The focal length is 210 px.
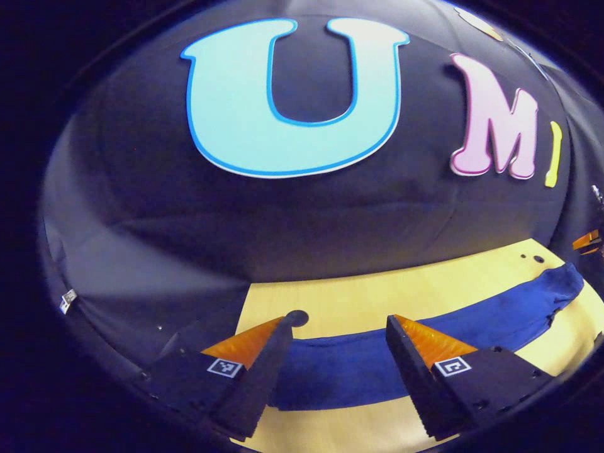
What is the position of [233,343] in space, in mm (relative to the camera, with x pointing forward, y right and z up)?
(95, -44, -77)

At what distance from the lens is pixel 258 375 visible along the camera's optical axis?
6.9cm

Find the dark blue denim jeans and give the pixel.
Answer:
(488,321)

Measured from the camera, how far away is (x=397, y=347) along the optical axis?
0.095 meters

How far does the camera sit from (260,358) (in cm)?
8.2

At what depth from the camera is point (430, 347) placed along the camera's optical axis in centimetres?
7.5

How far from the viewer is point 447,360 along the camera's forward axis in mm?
53

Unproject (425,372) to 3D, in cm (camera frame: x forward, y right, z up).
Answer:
(5.4, 5.1, -7.6)

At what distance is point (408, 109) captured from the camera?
142mm

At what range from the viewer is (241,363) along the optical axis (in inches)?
2.99

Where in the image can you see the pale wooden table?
[375, 296]

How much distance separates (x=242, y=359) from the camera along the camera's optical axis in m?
0.080
